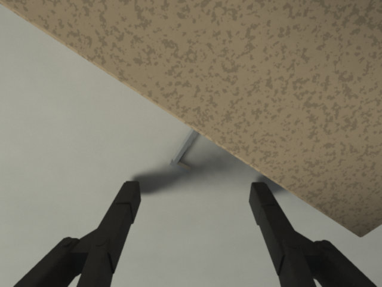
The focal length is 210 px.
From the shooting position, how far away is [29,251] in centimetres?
18.0

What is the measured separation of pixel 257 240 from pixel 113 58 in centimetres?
17.4

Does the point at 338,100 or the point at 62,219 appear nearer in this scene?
the point at 338,100

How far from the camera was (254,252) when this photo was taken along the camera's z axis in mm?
177

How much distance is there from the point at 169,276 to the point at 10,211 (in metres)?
0.139

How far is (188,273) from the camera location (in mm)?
190

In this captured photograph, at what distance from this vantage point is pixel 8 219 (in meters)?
0.163

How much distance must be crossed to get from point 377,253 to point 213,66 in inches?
8.89

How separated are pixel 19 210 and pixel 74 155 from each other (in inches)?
2.78

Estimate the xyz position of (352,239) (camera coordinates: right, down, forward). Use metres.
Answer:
(0.128, 0.076, 0.169)

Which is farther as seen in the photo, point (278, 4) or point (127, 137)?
point (127, 137)

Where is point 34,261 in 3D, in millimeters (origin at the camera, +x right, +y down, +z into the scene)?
(-135, 101, 185)

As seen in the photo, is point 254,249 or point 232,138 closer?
point 232,138

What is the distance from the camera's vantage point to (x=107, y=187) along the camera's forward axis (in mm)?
149

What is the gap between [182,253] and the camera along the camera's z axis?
179 mm

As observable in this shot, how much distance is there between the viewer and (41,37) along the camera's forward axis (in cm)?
10.7

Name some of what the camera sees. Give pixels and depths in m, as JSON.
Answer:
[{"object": "hex key", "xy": [182, 151], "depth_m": 0.130}]

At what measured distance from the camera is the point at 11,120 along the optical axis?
127 millimetres
